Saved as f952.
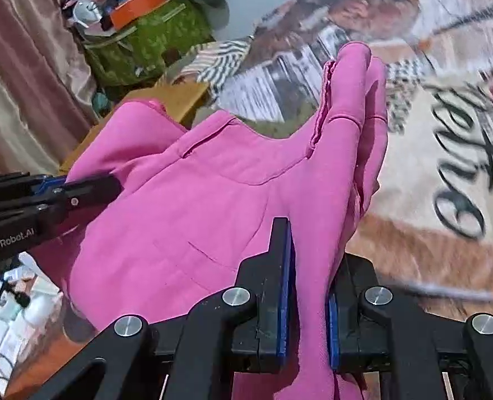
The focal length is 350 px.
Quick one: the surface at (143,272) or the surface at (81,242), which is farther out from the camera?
The surface at (81,242).
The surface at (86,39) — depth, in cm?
Approx. 160.9 cm.
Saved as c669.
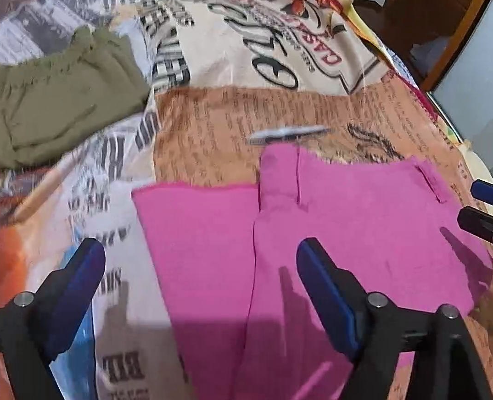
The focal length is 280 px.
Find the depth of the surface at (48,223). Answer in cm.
Approx. 23.3 cm.
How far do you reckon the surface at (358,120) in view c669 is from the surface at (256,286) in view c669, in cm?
Approx. 30.5 cm.
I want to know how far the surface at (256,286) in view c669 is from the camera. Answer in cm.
Approx. 15.4 cm.
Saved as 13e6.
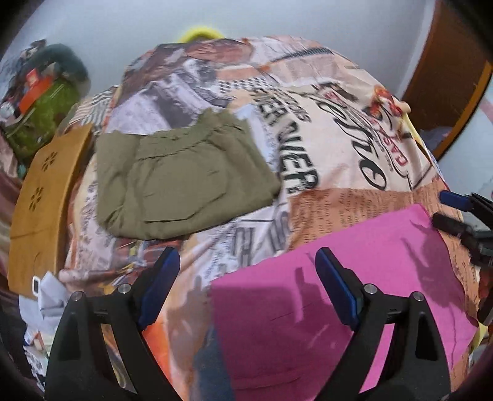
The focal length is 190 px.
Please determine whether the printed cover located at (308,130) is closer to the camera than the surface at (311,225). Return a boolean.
False
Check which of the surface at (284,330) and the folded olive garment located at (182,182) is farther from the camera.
The folded olive garment located at (182,182).
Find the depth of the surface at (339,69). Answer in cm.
Approx. 38.5 cm.
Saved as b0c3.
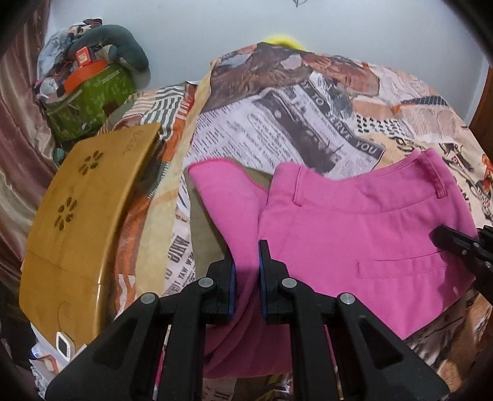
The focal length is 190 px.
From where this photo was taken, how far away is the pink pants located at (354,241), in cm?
Approx. 12.9 cm.
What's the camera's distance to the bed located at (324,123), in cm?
Approx. 29.5 cm.
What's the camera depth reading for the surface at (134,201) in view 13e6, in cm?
Approx. 23.7 cm.
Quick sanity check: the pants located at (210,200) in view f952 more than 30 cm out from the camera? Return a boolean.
False
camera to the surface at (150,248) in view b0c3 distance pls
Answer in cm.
Approx. 18.6 cm.
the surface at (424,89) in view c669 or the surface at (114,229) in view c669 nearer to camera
The surface at (114,229) in view c669.
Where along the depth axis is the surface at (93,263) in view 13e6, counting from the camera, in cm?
Approx. 18.3 cm.
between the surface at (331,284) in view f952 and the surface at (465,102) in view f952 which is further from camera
The surface at (465,102) in view f952.
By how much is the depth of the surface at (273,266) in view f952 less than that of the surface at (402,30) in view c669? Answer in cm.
159.5 cm.
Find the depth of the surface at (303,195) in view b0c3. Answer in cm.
Approx. 15.2 cm.
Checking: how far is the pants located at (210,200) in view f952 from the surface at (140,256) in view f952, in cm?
Approx. 5.0 cm.
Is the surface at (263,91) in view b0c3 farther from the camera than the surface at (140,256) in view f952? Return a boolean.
True
